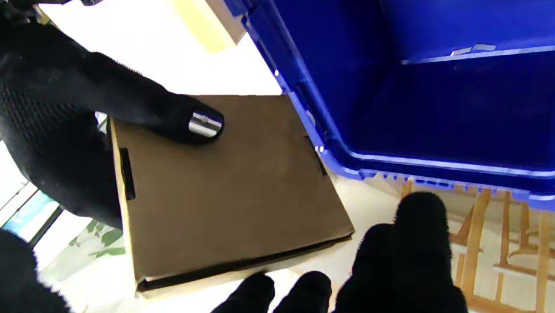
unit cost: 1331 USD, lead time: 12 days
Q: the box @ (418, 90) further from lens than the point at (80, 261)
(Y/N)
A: N
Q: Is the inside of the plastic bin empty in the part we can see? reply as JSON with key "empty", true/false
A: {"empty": true}
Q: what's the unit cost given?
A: 1331 USD
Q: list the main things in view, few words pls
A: cardboard box, blue plastic bin, black gripper fingers, wooden furniture
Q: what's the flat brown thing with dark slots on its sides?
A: It's a closed cardboard box.
